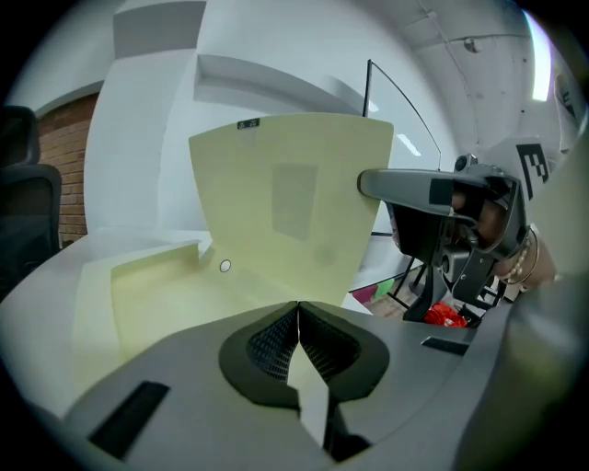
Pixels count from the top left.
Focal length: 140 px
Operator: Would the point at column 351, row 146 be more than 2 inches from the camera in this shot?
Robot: yes
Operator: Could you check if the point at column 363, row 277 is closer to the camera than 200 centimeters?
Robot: yes
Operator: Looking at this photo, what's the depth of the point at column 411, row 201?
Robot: 8.1 centimeters
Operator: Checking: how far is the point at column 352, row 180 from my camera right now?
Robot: 11.2 centimeters
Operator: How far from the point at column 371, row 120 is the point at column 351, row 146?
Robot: 3.1 centimeters
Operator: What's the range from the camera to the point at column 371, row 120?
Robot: 9.0 centimeters
